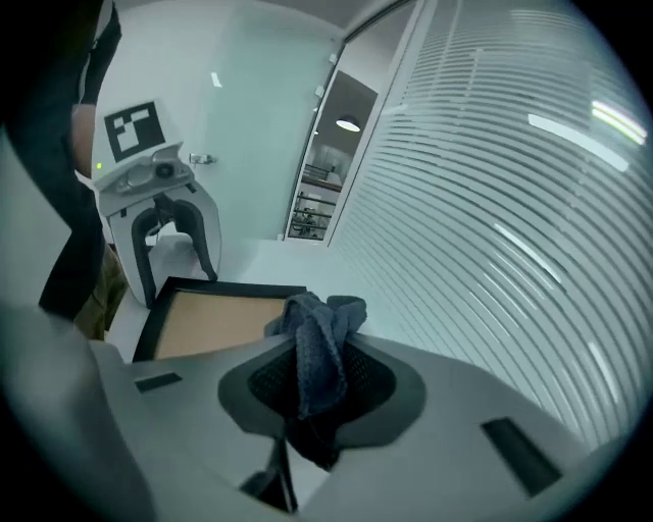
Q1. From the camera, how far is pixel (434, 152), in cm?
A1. Looks like 28.0 centimeters.

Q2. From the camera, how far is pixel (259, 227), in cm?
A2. Looks like 139.8 centimeters.

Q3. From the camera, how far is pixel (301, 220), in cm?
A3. Looks like 214.1 centimeters.

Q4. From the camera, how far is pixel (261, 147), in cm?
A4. Looks like 100.1 centimeters.

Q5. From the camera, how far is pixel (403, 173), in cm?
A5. Looks like 35.9 centimeters.

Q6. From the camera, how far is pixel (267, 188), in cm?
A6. Looks like 121.5 centimeters.

